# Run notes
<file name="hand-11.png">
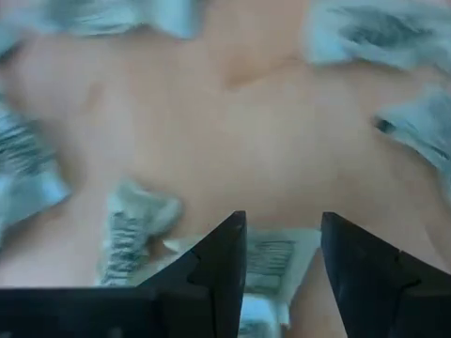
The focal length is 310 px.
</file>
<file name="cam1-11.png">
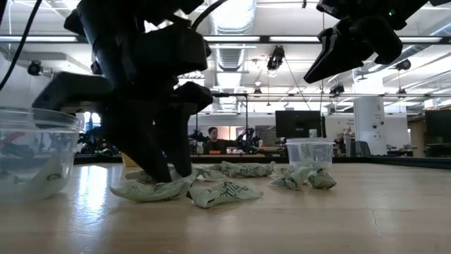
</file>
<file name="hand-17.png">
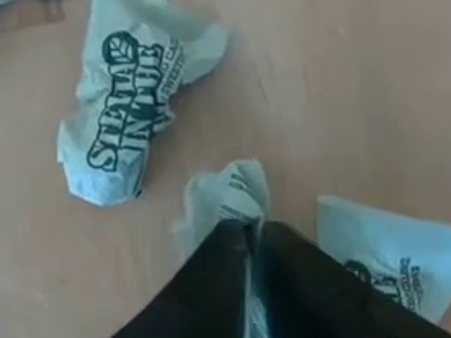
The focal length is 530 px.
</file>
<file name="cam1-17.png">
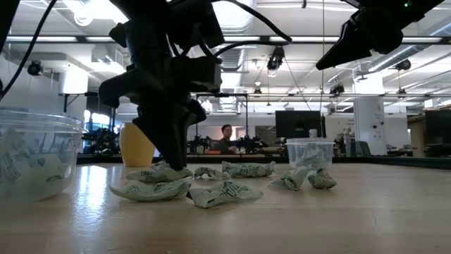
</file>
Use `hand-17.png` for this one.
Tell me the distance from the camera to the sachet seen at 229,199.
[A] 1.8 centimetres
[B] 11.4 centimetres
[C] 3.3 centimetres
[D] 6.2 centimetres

[B] 11.4 centimetres

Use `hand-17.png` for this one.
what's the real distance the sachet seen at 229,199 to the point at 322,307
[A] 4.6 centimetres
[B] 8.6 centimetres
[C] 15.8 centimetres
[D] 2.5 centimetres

[A] 4.6 centimetres

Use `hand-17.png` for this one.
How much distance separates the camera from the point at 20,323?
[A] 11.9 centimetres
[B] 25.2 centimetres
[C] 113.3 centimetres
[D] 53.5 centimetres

[A] 11.9 centimetres

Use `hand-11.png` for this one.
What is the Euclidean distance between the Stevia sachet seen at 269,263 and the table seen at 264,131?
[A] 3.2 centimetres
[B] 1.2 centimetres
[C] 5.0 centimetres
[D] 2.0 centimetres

[C] 5.0 centimetres

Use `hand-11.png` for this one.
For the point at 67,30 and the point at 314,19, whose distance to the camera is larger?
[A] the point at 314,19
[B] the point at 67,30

[B] the point at 67,30

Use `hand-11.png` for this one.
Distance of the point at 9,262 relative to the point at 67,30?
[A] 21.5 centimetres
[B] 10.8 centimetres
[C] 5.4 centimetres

[B] 10.8 centimetres

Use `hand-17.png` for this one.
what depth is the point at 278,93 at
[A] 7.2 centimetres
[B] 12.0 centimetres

[B] 12.0 centimetres

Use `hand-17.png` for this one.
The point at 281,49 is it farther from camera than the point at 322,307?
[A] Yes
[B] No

[A] Yes

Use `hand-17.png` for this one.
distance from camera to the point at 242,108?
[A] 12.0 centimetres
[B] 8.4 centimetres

[A] 12.0 centimetres

